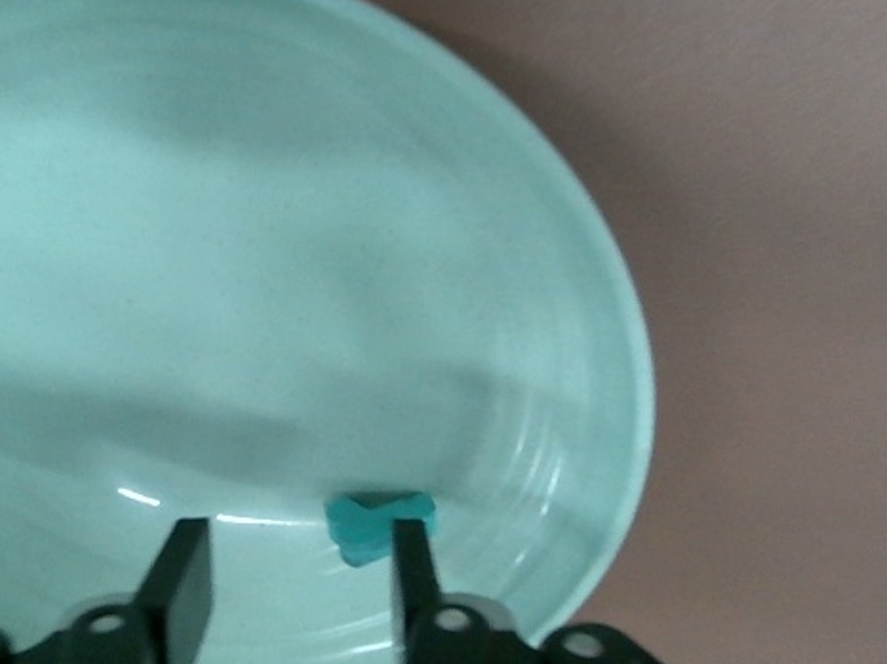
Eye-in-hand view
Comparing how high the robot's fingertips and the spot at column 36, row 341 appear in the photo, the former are lower.
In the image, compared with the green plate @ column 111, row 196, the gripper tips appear lower.
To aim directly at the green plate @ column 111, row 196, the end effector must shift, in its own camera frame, up.
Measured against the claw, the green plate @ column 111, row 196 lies left.
